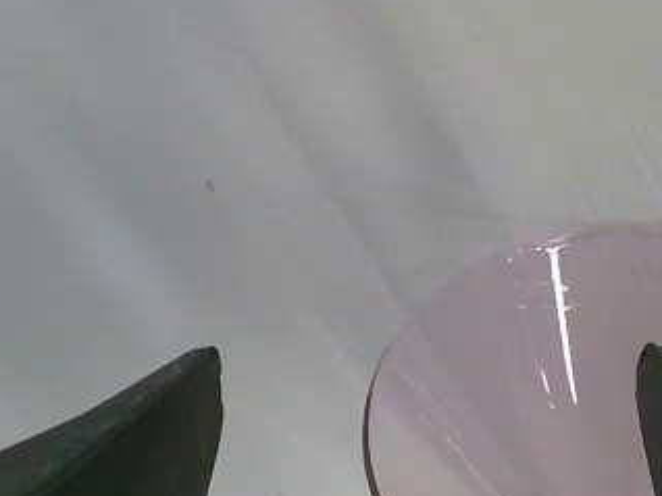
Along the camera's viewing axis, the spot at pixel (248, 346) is 255 mm out.
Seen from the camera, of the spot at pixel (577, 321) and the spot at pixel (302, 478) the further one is the spot at pixel (302, 478).
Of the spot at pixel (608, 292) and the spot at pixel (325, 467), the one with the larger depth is the spot at pixel (325, 467).
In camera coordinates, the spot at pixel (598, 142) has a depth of 204 mm.
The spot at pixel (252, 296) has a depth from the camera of 249 mm.
